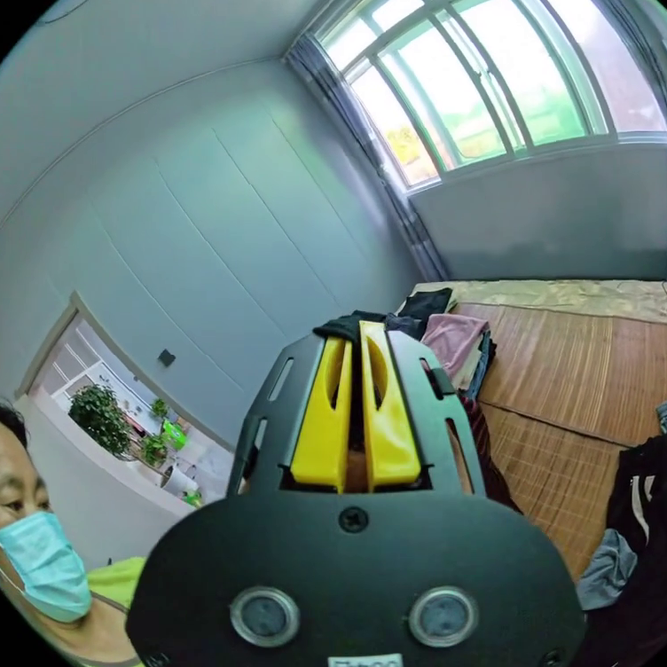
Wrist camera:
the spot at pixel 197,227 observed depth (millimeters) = 1409
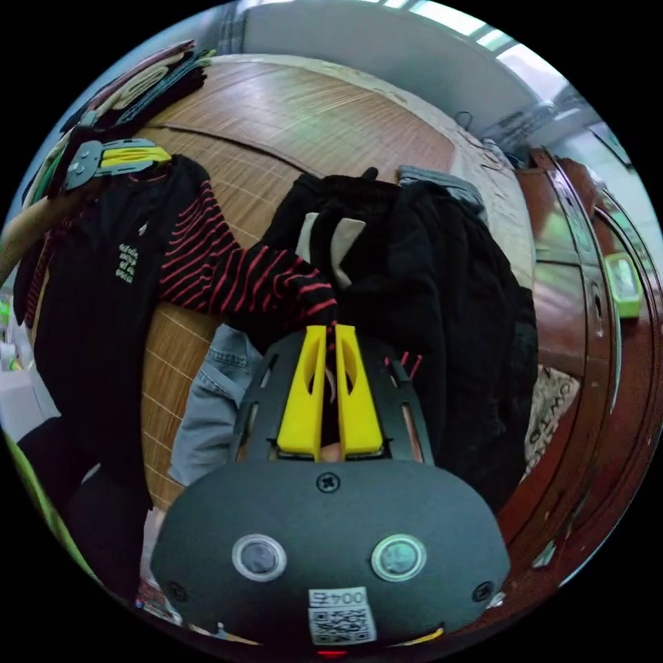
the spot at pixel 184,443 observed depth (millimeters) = 179
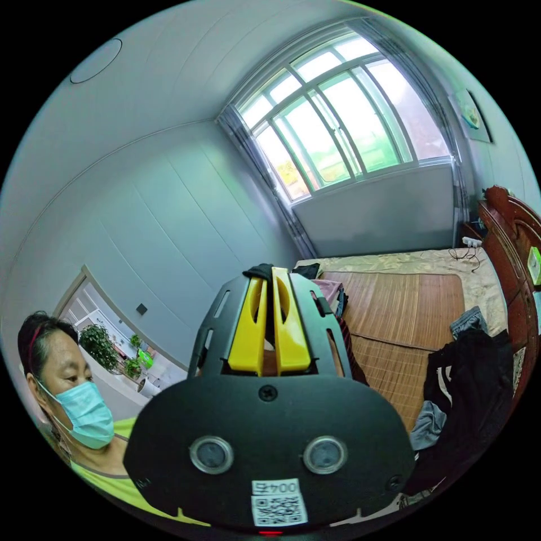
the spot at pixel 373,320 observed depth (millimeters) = 815
